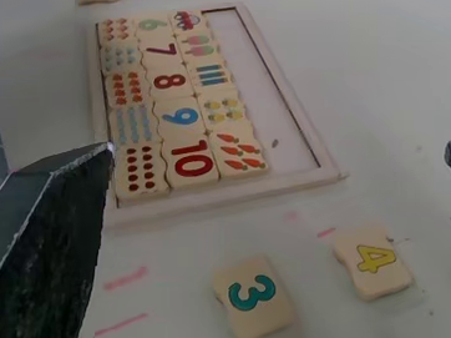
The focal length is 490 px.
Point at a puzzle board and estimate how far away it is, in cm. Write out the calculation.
Pixel: (236, 74)
Edges: (94, 126), (289, 85)
Span in the image = sqrt((289 - 94)^2 + (126 - 85)^2) = 199 px
Actual span ≈ 12.9 cm
Distance from the camera = focal length * actual span / span in the image = 490 * 12.9 / 199 = 31.8 cm
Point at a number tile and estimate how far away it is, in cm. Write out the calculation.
Pixel: (249, 288)
Edges: (238, 264), (269, 332)
Span in the image = sqrt((269 - 238)^2 + (332 - 264)^2) = 75 px
Actual span ≈ 3.4 cm
Distance from the camera = focal length * actual span / span in the image = 490 * 3.4 / 75 = 22.2 cm
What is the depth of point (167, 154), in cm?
27.7
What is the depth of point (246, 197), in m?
0.261
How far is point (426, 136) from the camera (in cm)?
29.8
